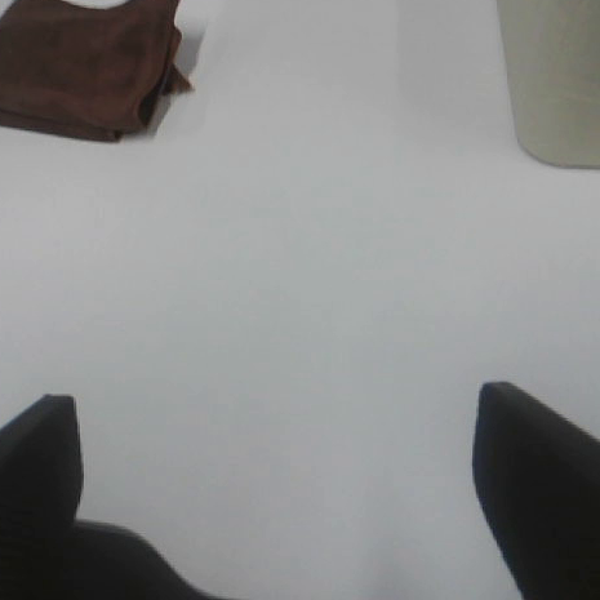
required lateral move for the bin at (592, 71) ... right
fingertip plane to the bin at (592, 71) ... 28.4 cm
